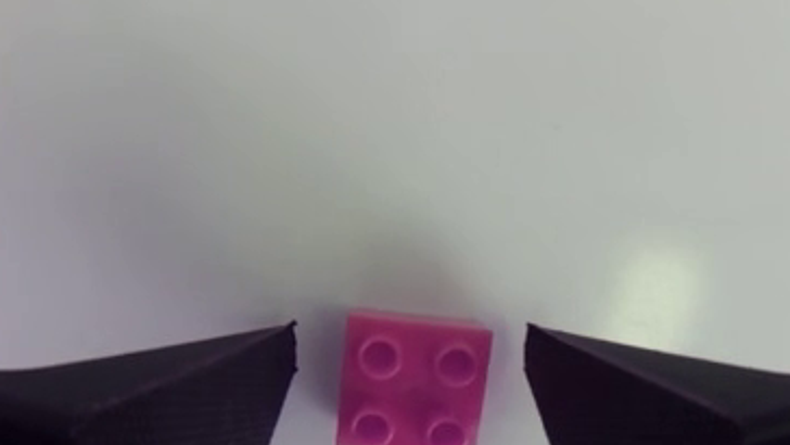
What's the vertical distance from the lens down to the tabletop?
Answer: The camera is at 0.124 m.
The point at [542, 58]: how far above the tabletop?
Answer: Its height is 0.000 m.
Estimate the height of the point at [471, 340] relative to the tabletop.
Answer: Its height is 0.020 m.
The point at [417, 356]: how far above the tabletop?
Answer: Its height is 0.021 m.
